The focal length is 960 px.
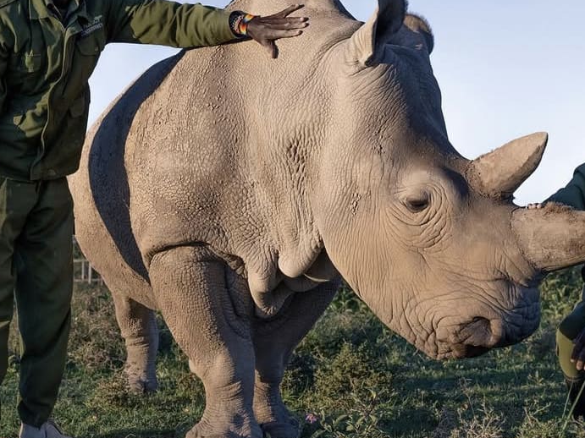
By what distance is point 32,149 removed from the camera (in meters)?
5.03

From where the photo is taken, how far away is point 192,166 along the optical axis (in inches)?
192

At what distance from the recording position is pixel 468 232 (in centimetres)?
399

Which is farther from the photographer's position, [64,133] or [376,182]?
[64,133]

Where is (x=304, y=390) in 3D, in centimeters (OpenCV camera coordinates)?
(8, 118, 662)

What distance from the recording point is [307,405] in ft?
20.5

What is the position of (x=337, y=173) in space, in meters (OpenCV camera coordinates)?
(0.20, -0.21, 4.34)

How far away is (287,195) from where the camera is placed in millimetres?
4712

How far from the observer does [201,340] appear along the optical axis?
16.5 ft

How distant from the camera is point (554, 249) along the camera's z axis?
389cm

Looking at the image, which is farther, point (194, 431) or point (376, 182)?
point (194, 431)

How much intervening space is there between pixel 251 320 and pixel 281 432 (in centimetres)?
64

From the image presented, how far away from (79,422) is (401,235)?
277 cm

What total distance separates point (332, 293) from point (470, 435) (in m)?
1.90

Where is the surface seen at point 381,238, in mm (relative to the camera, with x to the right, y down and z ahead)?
(391, 87, 4211)

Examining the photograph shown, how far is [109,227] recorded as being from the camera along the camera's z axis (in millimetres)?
5505

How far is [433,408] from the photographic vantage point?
5.80m

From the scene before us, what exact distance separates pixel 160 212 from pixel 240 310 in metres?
0.68

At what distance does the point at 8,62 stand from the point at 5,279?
3.67 feet

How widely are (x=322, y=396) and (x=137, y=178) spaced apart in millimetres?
2061
